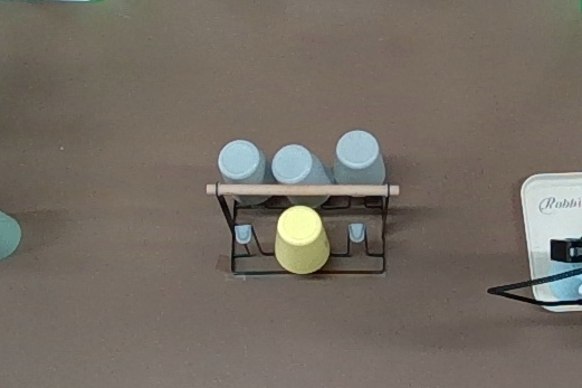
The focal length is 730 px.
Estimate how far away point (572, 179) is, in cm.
115.1
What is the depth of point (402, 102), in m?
1.202
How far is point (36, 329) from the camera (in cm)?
108.0
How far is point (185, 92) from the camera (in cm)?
120.9
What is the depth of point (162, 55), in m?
1.232
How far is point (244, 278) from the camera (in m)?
1.105
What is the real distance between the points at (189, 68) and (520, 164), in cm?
56.9
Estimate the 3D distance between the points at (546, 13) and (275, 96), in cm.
49.0
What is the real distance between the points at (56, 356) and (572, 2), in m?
1.025
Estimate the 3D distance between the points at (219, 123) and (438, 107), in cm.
36.0
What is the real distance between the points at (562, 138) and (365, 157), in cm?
38.9
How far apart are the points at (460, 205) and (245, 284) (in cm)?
35.7
